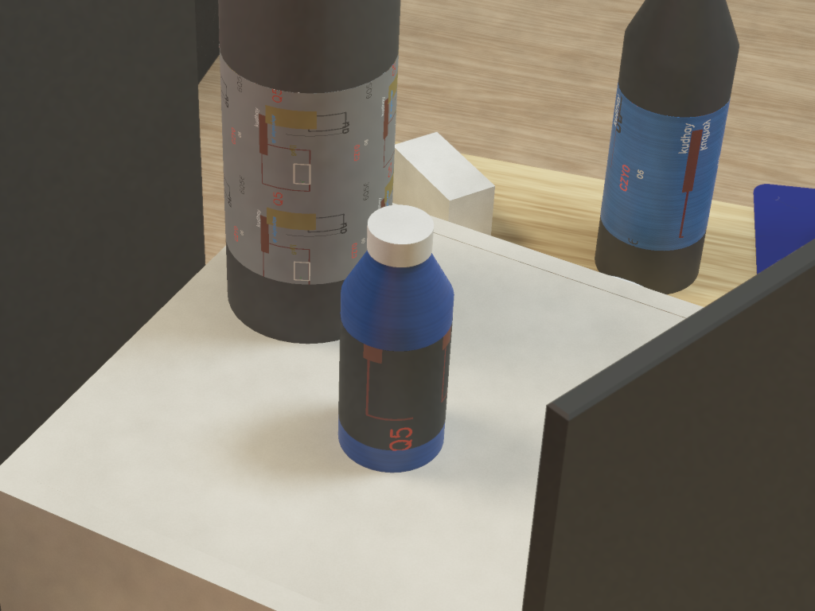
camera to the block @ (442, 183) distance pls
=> 1261 millimeters.
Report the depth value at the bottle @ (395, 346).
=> 808 millimeters.
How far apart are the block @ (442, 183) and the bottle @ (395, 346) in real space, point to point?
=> 466 millimeters.
